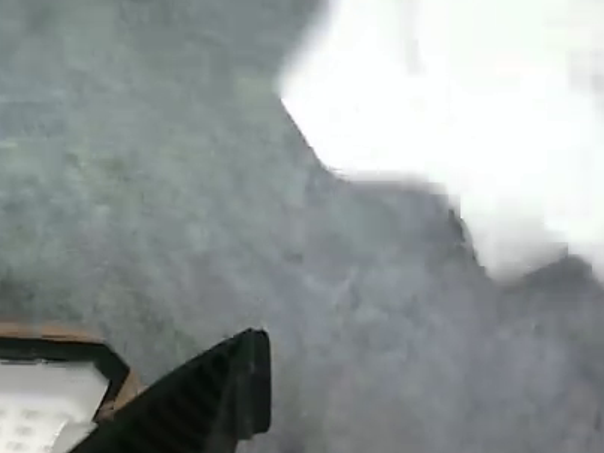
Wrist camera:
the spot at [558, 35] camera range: 14.2 cm.
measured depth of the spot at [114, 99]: 16.4 cm.
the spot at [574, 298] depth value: 17.6 cm.
